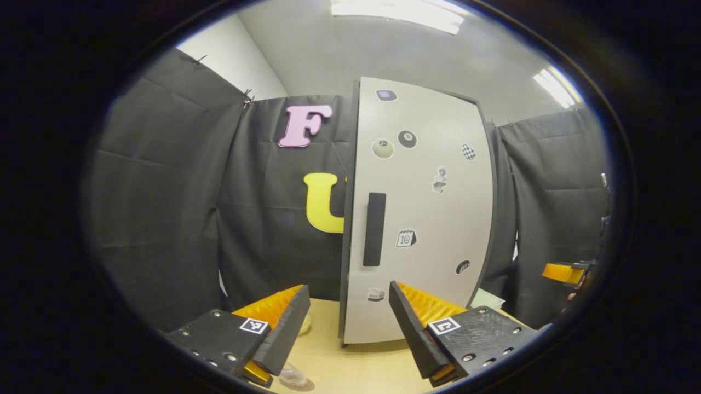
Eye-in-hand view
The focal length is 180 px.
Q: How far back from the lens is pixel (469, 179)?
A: 32.4 centimetres.
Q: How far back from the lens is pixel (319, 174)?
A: 87.5 centimetres.
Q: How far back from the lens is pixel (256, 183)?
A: 86.4 centimetres.
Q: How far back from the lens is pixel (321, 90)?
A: 234.8 centimetres.
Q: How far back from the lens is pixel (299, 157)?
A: 90.5 centimetres.
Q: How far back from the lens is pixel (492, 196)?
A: 32.7 centimetres.
